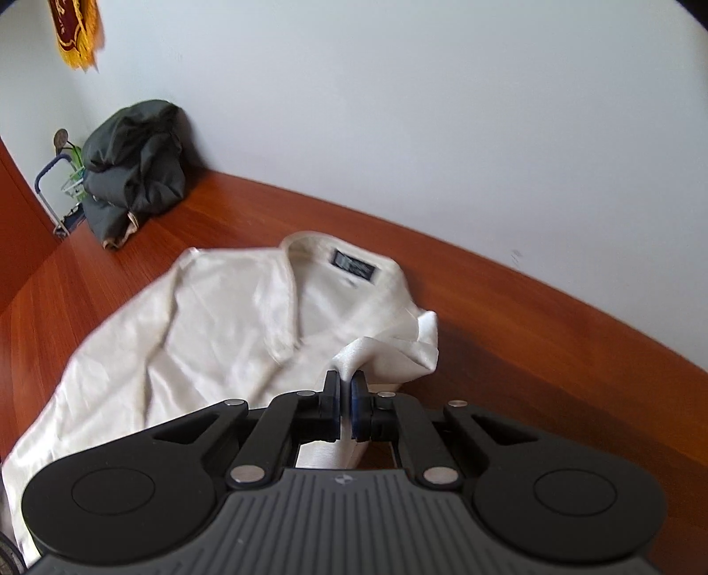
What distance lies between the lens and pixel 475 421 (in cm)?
8.1

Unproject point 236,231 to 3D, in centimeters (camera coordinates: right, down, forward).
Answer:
(-14.8, -9.5, 42.4)

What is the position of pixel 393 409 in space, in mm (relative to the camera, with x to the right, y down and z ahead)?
(14, 32, 94)

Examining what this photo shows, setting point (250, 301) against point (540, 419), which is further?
point (250, 301)

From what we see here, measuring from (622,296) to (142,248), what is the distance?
0.651 m

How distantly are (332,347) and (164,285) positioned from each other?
24.1cm

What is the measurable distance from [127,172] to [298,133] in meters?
0.352

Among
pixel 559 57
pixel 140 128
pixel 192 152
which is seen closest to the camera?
pixel 559 57

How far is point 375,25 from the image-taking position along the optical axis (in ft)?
0.656

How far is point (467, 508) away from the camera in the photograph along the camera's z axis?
0.046 m

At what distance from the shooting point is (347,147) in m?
0.340

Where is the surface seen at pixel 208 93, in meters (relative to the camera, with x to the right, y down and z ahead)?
(-0.210, -0.321, 0.404)

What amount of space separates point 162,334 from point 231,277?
0.105 metres

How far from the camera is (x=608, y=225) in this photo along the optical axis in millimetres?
201

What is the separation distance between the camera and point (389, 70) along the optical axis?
23.2 centimetres

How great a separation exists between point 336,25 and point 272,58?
0.105 meters

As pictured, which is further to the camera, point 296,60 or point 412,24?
point 296,60

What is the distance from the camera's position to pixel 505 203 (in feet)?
0.869

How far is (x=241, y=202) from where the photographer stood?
470 millimetres

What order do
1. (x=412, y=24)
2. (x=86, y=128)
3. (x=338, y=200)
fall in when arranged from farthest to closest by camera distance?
(x=86, y=128), (x=338, y=200), (x=412, y=24)

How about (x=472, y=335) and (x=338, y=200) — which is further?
(x=338, y=200)

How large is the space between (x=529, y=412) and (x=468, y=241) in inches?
7.48

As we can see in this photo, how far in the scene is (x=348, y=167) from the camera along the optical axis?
364 mm
